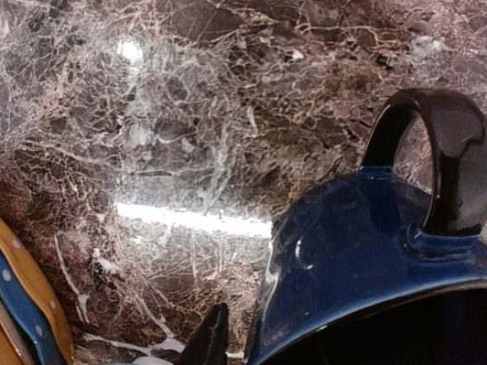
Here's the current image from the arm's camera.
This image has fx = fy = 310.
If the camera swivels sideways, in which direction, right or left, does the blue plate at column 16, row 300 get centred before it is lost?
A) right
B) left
B) left

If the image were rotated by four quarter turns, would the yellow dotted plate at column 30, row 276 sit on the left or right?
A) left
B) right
A) left

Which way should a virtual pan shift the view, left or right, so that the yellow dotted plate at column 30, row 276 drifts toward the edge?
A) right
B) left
A) right

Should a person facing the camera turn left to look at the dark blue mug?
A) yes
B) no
A) yes

